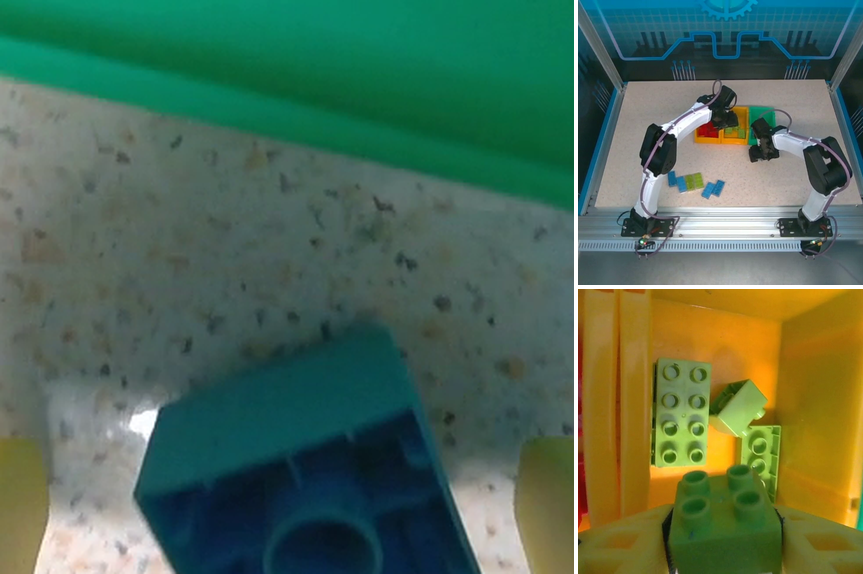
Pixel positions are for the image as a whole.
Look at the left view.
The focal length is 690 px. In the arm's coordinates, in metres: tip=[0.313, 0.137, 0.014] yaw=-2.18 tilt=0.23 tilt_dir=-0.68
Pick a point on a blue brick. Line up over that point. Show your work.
Blue brick: pixel (311, 509)
Where the gripper would land: (279, 472)
Error right in the picture ≈ 0.003 m
Error up in the picture ≈ 0.007 m (measured in the arm's xy plane; from this camera angle, the point appears below the landing spot)
Picture right, in the arm's axes = (cos(yaw), sin(yaw)) = (cos(-2.18), sin(-2.18)) = (-0.572, -0.820)
Picture up, in the arm's axes = (-sin(yaw), cos(yaw)) = (0.820, -0.572)
Move = error right × picture right + error up × picture up = 0.003 × (-0.572, -0.820) + 0.007 × (0.820, -0.572) = (0.004, -0.006) m
Goal = tip + move = (0.313, 0.137) + (0.004, -0.006) = (0.317, 0.131) m
Distance to move = √(0.004² + (-0.006)²) = 0.007 m
Lined up before the move (within 0.02 m)? 0.007 < 0.02, so yes
